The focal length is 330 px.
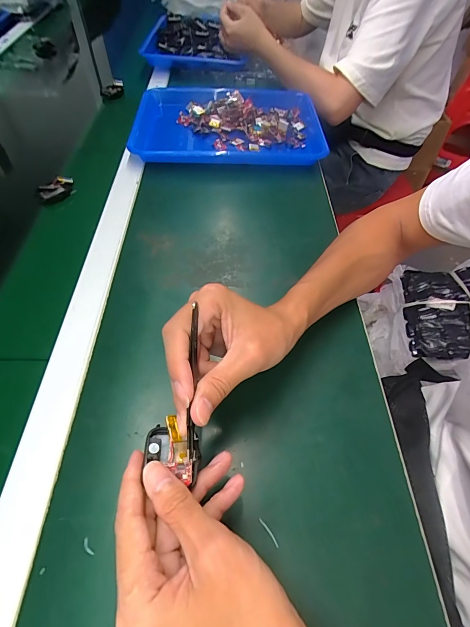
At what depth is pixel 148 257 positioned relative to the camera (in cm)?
43.3

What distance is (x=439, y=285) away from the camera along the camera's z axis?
816 millimetres

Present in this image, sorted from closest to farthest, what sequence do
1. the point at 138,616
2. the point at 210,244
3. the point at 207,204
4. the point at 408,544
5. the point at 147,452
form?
the point at 138,616
the point at 147,452
the point at 408,544
the point at 210,244
the point at 207,204

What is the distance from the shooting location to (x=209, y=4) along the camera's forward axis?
38.55 inches

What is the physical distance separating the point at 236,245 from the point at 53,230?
31.6cm

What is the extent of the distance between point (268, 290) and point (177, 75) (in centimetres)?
66.6

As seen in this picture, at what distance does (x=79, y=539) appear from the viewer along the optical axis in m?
0.254

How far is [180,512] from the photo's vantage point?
0.637 ft

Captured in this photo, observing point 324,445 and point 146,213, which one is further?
point 146,213

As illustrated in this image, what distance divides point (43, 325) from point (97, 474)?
484 millimetres

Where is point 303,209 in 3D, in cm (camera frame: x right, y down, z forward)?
(10.3, -15.6, 49.5)

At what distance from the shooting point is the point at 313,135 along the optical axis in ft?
1.947

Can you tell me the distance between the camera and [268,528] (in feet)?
0.859

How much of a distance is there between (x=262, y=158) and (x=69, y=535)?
0.553 metres

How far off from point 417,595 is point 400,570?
0.68 inches

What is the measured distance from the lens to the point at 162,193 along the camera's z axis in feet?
1.715

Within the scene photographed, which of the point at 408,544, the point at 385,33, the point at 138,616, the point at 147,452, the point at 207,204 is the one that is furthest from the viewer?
the point at 385,33

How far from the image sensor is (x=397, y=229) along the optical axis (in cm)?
38.1

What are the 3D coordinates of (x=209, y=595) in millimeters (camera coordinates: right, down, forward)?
(-13, 142, 166)

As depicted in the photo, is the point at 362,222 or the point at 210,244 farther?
the point at 210,244

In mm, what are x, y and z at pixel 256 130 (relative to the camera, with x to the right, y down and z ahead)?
(39, -329, 593)

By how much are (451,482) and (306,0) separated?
114.2cm
